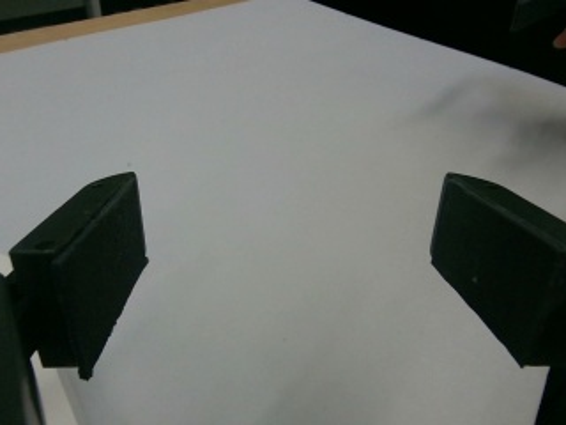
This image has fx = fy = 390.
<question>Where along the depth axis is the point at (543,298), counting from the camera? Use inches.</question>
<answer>2.9in</answer>
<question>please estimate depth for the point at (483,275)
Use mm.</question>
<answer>87mm</answer>
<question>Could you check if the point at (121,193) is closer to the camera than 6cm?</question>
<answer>no</answer>
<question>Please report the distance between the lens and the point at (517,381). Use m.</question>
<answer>0.193m</answer>
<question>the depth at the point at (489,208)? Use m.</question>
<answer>0.085m</answer>
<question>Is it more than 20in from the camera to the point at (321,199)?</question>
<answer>no</answer>
